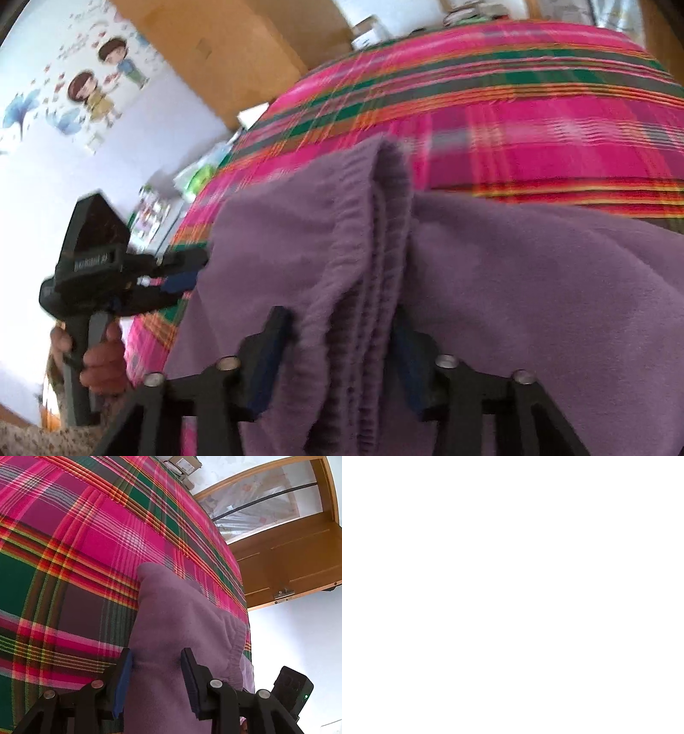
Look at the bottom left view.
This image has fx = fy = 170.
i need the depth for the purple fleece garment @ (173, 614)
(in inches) The purple fleece garment @ (173, 614) sits about 5.8 inches away.
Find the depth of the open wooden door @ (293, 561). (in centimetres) Looks like 114.9 centimetres.
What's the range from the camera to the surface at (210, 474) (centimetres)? Looks like 106.1 centimetres.
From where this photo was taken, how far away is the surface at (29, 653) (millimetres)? 68 millimetres.
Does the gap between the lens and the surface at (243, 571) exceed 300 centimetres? No
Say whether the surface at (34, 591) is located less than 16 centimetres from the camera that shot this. Yes
